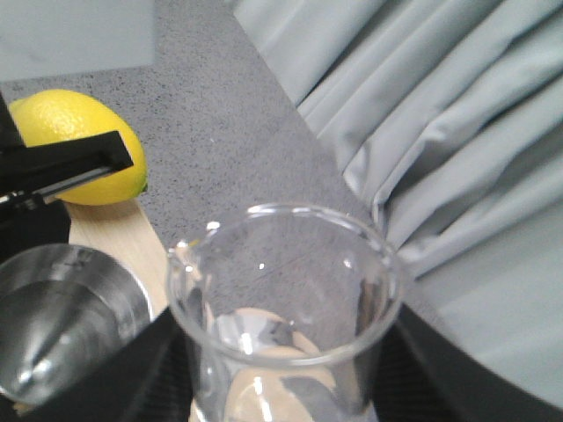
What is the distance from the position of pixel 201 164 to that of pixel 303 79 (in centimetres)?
25.0

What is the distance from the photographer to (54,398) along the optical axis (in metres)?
0.07

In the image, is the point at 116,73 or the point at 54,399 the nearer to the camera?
the point at 54,399

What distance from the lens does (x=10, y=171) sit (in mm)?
150

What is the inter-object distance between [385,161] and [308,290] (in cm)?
43.4

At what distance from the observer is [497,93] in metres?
0.43

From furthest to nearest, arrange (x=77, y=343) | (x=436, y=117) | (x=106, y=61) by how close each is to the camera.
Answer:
(x=436, y=117) → (x=106, y=61) → (x=77, y=343)

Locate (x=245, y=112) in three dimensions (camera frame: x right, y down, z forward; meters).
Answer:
(-0.047, -0.108, 0.522)

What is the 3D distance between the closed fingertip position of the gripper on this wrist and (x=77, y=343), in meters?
0.07

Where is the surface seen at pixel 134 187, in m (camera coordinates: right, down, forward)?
(-0.095, -0.009, 0.273)

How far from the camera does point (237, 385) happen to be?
0.09 metres

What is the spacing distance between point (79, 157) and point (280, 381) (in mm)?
135

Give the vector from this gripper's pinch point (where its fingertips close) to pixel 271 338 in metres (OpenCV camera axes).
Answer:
(-0.005, 0.009, 0.011)

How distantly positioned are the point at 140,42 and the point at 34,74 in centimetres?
14.0

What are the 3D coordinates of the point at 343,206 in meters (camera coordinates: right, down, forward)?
(0.074, 0.006, 0.540)

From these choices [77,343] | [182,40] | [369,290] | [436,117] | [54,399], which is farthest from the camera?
[182,40]

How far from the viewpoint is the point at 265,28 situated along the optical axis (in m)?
0.63

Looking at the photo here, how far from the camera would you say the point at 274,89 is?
0.60m

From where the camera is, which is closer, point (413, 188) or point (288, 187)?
point (288, 187)

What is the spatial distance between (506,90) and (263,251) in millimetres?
404

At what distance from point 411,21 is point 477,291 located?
1.080ft

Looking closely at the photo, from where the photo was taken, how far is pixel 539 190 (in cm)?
43.7

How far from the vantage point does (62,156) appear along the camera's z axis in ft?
0.56

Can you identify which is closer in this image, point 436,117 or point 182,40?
point 436,117

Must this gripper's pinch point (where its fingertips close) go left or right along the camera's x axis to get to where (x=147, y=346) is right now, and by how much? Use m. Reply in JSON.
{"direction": "left", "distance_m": 0.028}

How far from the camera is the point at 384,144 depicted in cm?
53.2

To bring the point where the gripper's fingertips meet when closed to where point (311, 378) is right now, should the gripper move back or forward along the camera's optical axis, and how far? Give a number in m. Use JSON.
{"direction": "back", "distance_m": 0.032}
